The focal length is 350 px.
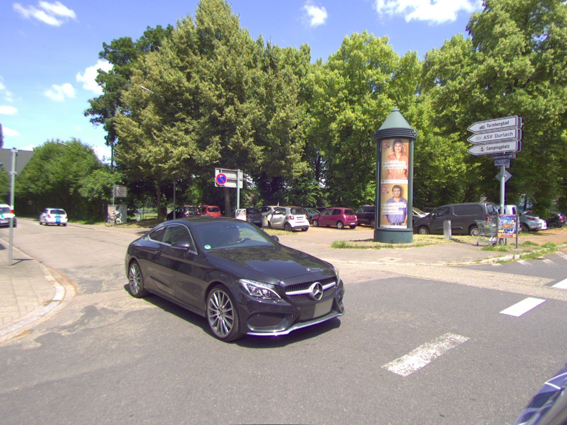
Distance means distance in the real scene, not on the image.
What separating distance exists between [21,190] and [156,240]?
2607 inches

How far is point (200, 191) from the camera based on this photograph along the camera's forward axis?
143 feet

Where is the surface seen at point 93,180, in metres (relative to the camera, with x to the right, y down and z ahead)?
(-17.77, -2.88, 32.23)

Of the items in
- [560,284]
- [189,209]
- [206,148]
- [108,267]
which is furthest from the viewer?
[189,209]

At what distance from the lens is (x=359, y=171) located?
103 ft

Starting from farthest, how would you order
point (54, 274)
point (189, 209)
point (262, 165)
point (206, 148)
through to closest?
point (189, 209), point (262, 165), point (206, 148), point (54, 274)

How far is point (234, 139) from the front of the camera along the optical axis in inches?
768

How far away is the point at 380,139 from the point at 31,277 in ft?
40.4

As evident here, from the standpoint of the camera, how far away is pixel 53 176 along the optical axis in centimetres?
3751

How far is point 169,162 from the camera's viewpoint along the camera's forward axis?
61.4ft

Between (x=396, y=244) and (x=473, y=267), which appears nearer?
(x=473, y=267)

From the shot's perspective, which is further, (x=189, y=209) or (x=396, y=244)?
(x=189, y=209)

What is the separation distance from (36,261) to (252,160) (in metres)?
13.1

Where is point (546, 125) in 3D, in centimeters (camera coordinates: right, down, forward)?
(1525, -485, 2086)

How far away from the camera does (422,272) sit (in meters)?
8.91

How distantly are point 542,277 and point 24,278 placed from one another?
11.6 meters

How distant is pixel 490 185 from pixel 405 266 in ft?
49.7

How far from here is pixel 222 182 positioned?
18569 mm

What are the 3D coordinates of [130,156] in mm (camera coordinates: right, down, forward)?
(-11767, -4160, 26634)

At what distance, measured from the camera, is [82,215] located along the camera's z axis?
125ft

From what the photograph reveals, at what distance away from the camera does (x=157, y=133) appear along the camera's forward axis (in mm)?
19619

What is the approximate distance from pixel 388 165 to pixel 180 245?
35.9ft

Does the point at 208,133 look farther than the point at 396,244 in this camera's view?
Yes
